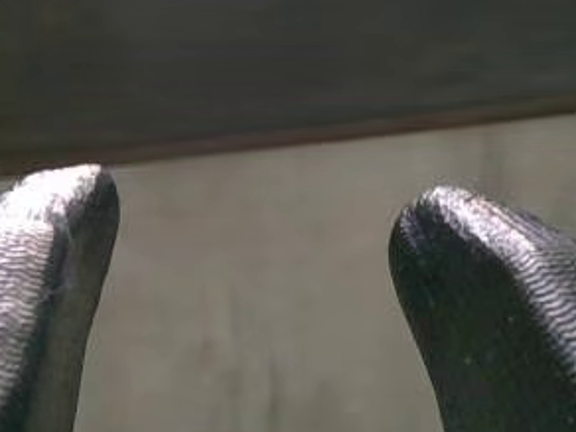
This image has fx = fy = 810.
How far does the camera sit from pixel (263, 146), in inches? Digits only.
13.8
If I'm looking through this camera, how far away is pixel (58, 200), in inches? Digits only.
3.3
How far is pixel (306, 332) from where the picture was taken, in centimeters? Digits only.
42.5
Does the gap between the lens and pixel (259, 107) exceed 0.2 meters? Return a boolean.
True
